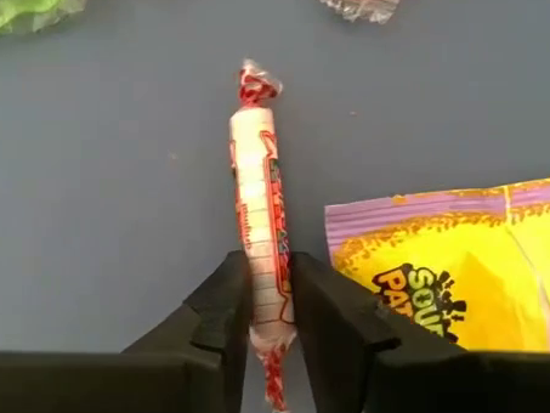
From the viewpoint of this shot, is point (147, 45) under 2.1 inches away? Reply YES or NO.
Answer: NO
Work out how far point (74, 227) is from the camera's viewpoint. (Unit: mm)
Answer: Approximately 115 millimetres.
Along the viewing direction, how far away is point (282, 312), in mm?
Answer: Its depth is about 100 millimetres.
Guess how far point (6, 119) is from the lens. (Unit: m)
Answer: That's 0.123 metres.
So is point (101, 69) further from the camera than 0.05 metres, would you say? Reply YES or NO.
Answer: YES
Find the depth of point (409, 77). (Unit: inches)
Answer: Looks like 4.6 inches.
